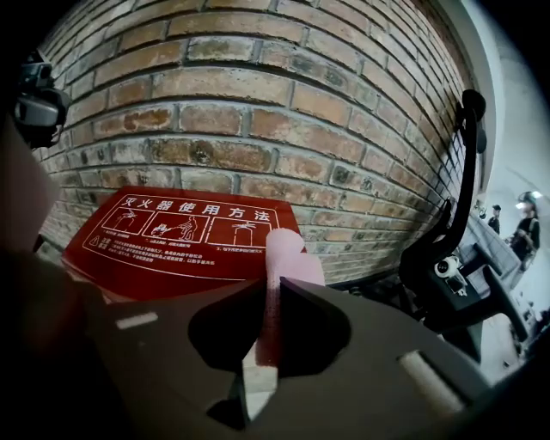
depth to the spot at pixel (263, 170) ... 23.8 centimetres
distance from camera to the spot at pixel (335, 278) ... 57.2 centimetres
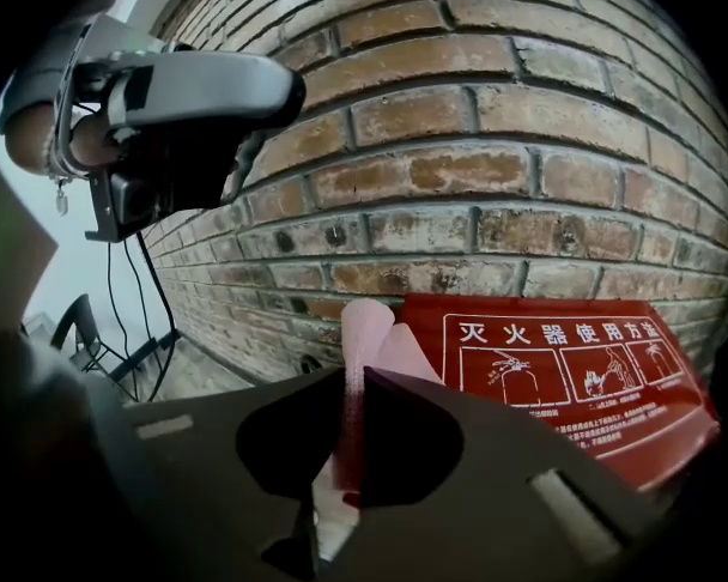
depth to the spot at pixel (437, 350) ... 13.9 centimetres
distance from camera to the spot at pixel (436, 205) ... 16.6 centimetres
